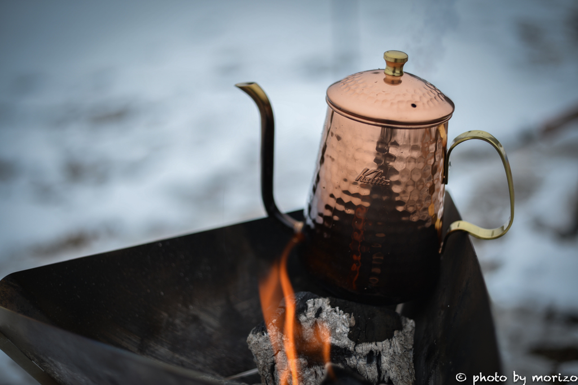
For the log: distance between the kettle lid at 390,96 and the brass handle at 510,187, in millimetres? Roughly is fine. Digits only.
101
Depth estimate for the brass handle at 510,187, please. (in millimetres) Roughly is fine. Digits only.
350
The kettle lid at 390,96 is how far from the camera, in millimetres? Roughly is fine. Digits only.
331
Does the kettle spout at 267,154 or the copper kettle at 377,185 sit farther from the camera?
kettle spout
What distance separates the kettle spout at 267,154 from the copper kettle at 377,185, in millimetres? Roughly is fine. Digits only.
101
